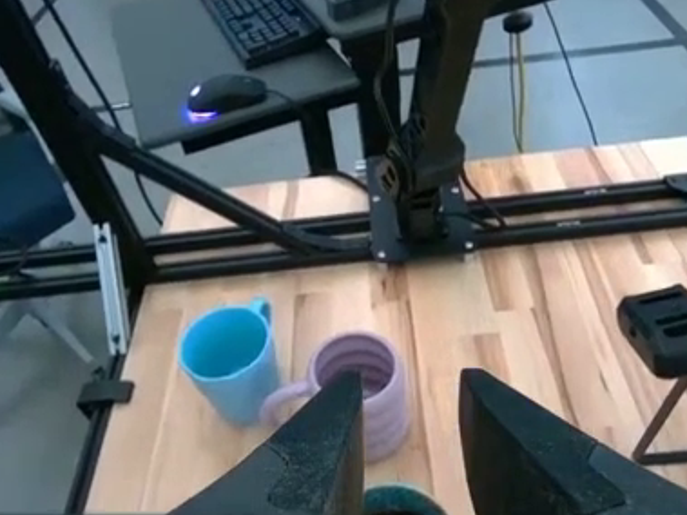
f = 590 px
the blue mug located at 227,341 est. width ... 3.4 in
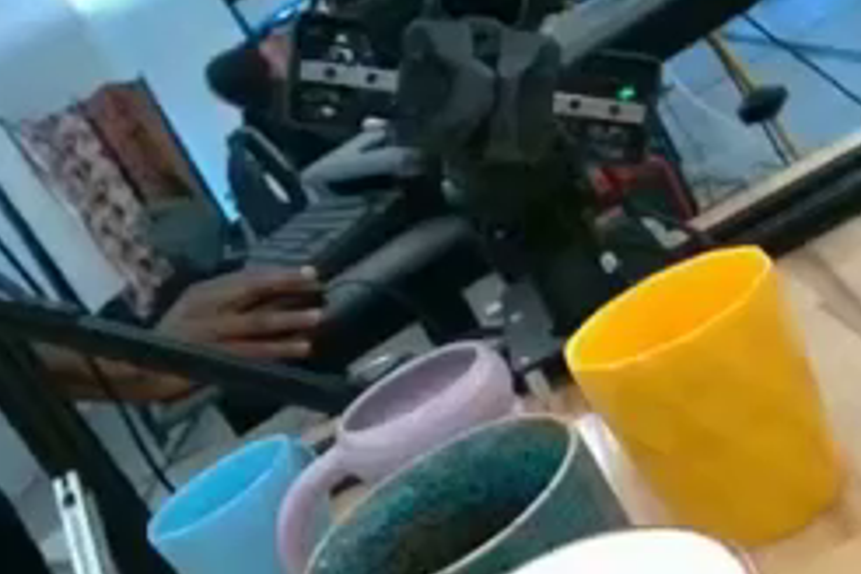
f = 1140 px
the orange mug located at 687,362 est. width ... 3.0 in
